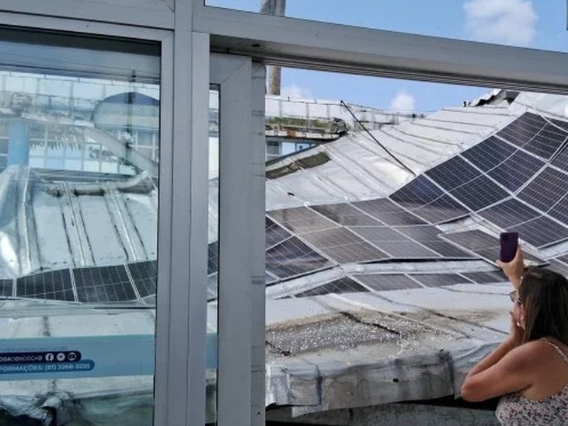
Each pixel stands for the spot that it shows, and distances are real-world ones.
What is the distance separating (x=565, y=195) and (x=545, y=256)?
1.11m

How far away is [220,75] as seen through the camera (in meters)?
1.11

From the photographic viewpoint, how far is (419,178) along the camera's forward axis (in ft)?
22.4

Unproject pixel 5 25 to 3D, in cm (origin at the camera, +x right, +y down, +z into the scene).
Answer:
(-38, -26, 97)

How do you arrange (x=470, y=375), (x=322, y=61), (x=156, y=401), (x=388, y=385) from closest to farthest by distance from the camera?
1. (x=156, y=401)
2. (x=322, y=61)
3. (x=470, y=375)
4. (x=388, y=385)

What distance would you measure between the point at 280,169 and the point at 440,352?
4186mm

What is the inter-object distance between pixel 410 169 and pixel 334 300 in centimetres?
286

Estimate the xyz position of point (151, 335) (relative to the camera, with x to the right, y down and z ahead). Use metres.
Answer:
(-0.19, 0.18, 1.00)

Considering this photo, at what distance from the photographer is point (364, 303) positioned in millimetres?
4420

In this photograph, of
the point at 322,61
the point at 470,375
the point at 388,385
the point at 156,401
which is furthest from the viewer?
the point at 388,385

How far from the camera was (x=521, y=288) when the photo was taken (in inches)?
65.2

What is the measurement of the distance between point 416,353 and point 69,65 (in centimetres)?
273

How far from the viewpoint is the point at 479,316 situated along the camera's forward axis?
399 centimetres

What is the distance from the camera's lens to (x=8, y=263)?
981mm

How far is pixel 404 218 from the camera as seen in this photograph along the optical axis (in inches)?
245

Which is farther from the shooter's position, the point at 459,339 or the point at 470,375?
the point at 459,339

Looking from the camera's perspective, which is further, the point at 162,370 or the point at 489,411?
the point at 489,411

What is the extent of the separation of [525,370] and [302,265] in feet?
11.9

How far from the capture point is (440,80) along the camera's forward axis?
1.26 m

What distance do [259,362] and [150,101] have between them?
456 millimetres

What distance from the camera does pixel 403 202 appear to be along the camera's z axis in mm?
6631

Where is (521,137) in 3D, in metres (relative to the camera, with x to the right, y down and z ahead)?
(2.47, -0.79, 6.99)

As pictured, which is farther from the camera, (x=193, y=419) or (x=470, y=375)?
(x=470, y=375)
